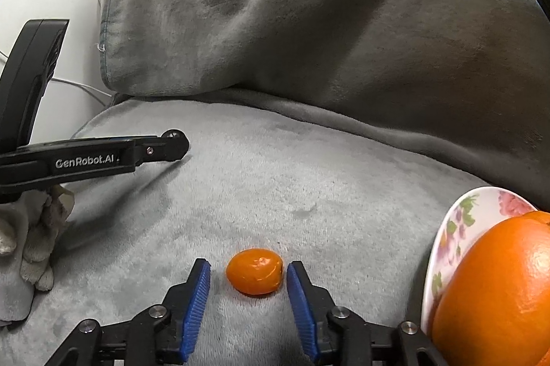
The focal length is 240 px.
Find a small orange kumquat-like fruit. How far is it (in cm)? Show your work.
Location: (255, 276)
Edges: (224, 272), (283, 272)
Span in pixels = 283 − 224 = 59 px
True span ≈ 3.0 cm
Distance = focal length × true span ÷ span in pixels = 240 × 3.0 ÷ 59 = 12.2 cm
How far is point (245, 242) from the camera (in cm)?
14.1
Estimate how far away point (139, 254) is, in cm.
14.7
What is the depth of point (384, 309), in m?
0.10
